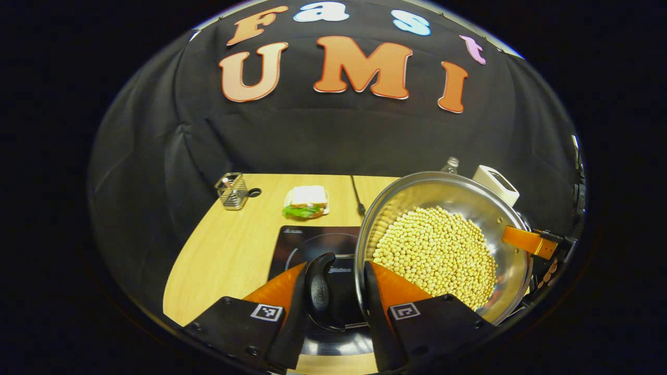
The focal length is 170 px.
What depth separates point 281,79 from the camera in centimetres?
46.0

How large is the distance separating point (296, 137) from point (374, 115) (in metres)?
0.323

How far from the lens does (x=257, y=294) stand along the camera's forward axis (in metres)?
0.079

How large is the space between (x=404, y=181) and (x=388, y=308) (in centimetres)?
17.4

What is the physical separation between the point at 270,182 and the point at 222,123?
1.278 ft

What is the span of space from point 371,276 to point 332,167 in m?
0.661

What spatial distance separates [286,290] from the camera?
0.295ft

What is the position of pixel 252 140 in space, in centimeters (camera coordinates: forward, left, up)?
(64.2, 34.8, 23.8)

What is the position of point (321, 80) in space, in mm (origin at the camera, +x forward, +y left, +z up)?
(468, 36, 430)

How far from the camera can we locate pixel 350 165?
2.397 ft

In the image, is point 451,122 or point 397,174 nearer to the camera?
point 451,122

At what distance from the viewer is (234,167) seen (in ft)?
2.455

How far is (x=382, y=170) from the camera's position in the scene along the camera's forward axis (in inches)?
29.26

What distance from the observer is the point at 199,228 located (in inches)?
15.23

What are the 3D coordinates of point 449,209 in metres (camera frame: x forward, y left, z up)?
(0.228, -0.200, -0.040)

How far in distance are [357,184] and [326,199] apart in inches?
7.51

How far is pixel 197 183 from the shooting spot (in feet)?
1.951

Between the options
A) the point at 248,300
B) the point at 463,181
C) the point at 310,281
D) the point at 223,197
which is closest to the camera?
the point at 248,300

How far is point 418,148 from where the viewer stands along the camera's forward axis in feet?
2.145

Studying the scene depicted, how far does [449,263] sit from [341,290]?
0.190 metres

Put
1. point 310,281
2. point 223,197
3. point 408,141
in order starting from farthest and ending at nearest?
1. point 408,141
2. point 223,197
3. point 310,281

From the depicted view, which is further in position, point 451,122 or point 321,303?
point 451,122

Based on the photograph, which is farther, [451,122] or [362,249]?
[451,122]
